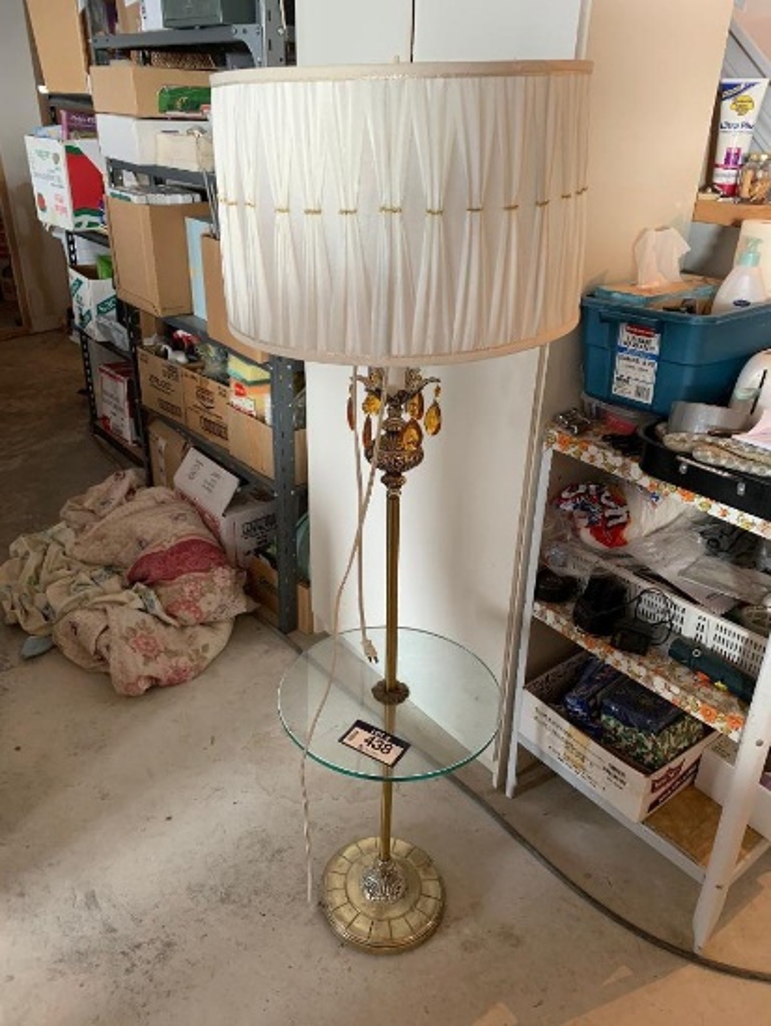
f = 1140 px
> Teleop here, how wide is the cleaning supply bottle located at (742, 282) so I can set the jaws?
1) 0.12 m
2) 0.08 m
2
> How far is the plastic crate located at (682, 614) from me, looking through this camera?
1) 2.05 m
2) 0.59 m
3) 1.10 m
1
> Before the grasp: does the white paper tag located at (635, 362) fit within a 0.04 m grip aperture?
1) No
2) Yes
1
> Please tell me the depth of the lamp cord as seen from the camera.
1) 0.96 m
2) 1.89 m
3) 0.49 m
2
> Need the white paper tag located at (635, 362)'s length.
1) 0.07 m
2) 0.13 m
2
> Tell me the distance from the viewpoint to the cleaning supply bottle located at (742, 282).
1) 2.87 m
2) 4.26 m
3) 1.30 m
4) 1.93 m
4
